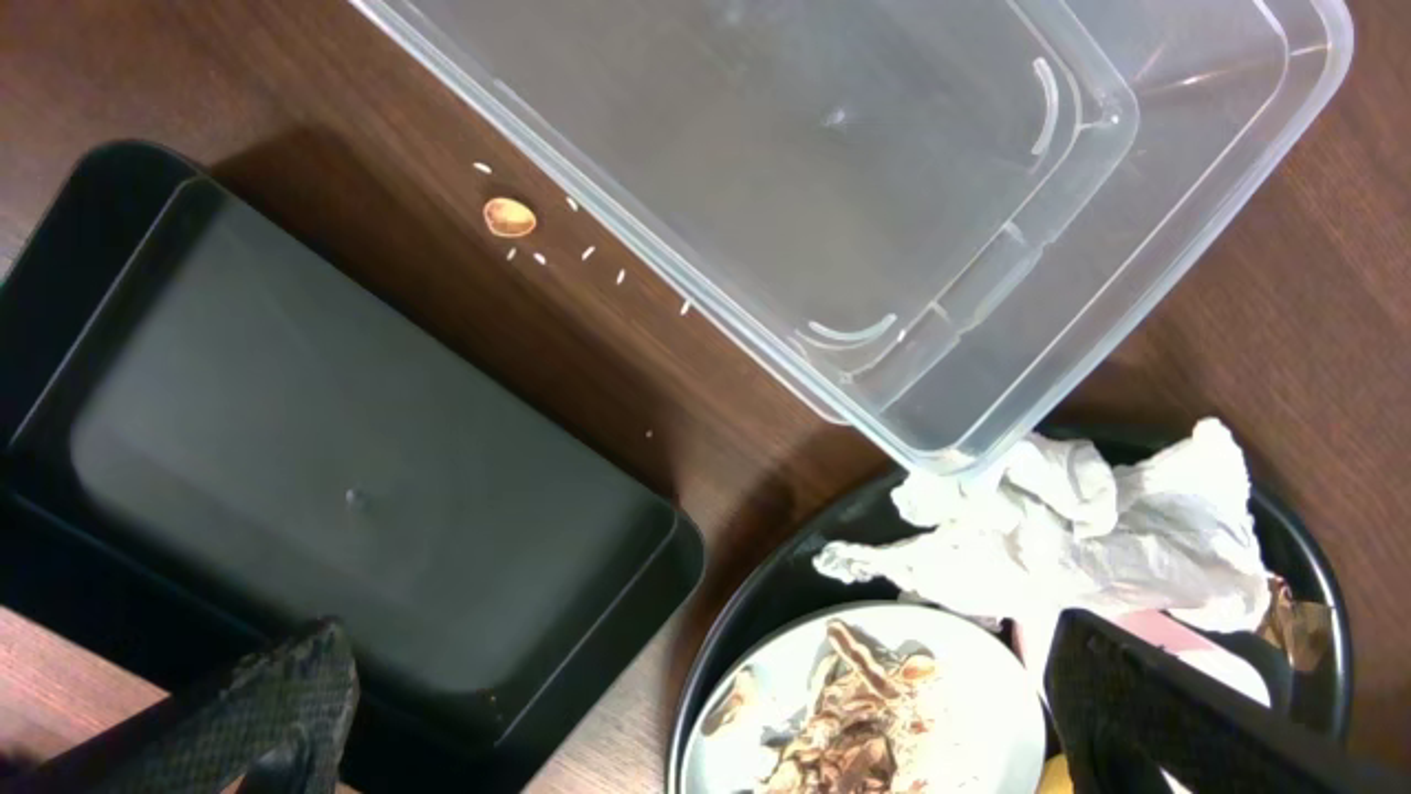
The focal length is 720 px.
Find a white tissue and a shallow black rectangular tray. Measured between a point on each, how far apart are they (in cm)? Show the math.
White tissue: pixel (1065, 532), depth ≈ 31.7 cm
Shallow black rectangular tray: pixel (100, 576), depth ≈ 30.5 cm
Difference in the image plane ≈ 42.1 cm
Depth difference = 31.7 - 30.5 = 1.2 cm
Straight-line distance = √(difference in the image plane² + depth difference²) = √(42.1² + 1.2²) = 42.1 cm
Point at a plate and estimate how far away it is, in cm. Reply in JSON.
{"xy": [986, 735], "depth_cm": 36.6}
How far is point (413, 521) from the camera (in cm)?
32.4
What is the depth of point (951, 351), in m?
0.317
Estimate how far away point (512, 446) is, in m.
0.320
